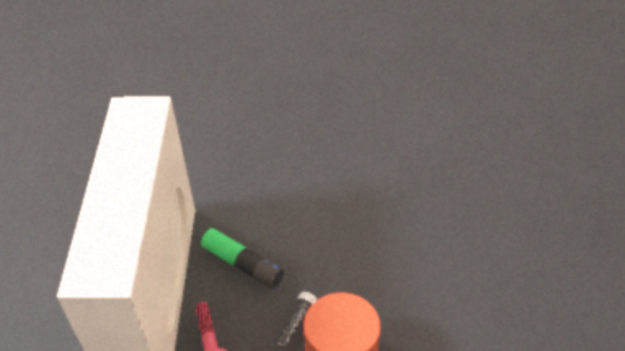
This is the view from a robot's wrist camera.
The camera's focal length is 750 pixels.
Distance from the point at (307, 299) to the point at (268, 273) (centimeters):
2 cm
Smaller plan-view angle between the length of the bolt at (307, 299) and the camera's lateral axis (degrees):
63 deg
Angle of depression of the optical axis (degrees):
47 deg
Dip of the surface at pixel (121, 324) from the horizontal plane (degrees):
90 deg
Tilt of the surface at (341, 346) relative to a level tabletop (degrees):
0 deg
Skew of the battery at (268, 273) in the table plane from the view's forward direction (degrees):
53 deg
